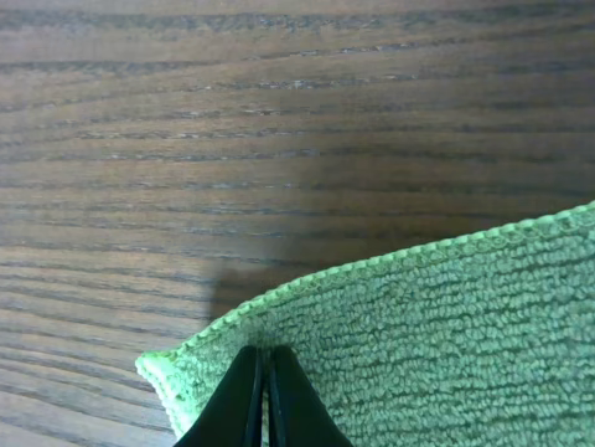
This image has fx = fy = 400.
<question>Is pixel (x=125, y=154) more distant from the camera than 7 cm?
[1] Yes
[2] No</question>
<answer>1</answer>
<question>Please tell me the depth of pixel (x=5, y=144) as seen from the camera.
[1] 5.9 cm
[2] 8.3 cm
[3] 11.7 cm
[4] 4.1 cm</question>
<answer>3</answer>
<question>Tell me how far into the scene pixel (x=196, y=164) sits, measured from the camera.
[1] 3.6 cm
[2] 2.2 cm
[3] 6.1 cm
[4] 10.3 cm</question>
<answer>4</answer>
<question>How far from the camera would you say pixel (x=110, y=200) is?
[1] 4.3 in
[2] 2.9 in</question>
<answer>1</answer>
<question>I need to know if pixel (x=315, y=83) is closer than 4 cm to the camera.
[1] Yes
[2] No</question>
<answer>2</answer>
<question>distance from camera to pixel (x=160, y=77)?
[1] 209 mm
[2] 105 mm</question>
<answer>2</answer>
